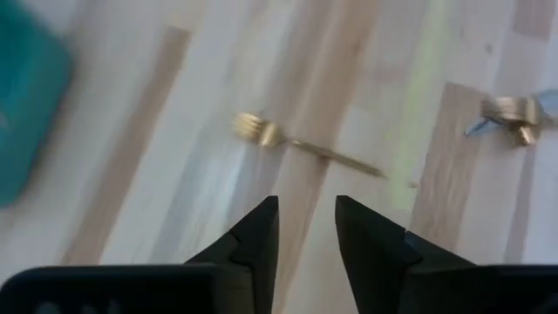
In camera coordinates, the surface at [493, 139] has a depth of 27.2 centimetres.
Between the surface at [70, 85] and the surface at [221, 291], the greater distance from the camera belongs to the surface at [70, 85].
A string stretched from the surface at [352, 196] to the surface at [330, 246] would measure 5.0 centimetres.
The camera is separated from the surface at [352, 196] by 26.6 centimetres.
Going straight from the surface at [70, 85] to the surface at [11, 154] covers 8.7 centimetres.
